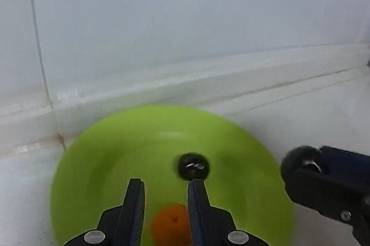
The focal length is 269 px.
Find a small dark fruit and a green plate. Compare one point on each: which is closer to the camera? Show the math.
Small dark fruit: pixel (193, 165), depth: about 23.7 cm
Green plate: pixel (125, 155), depth: about 26.4 cm
Depths: 23.7 < 26.4
Answer: small dark fruit
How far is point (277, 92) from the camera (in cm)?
38.7
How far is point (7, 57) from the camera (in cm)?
20.6
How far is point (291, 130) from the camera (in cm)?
32.7
